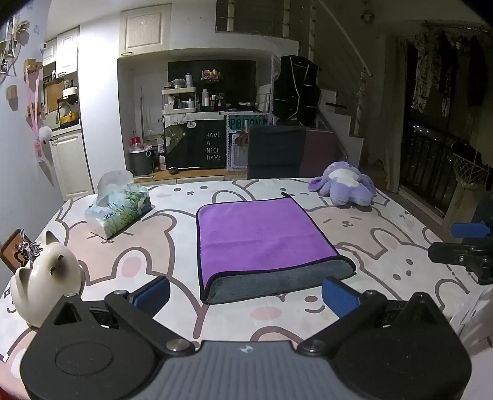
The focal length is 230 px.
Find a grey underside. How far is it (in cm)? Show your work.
Position in the image: (233, 288)
Edges: (276, 270), (280, 293)
Span in pixels = √((280 - 276)² + (293 - 270)²) = 23 px
Real span ≈ 4.1 cm
Depth = focal length × real span / span in pixels = 230 × 4.1 / 23 = 41.0 cm
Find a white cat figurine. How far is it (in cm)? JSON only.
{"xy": [55, 274], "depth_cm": 28.5}
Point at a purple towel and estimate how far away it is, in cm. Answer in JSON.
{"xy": [245, 239], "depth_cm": 51.4}
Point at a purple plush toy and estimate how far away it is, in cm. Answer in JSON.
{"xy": [343, 182], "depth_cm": 68.1}
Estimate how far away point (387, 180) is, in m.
2.737
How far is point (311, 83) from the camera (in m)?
1.879
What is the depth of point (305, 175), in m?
2.163
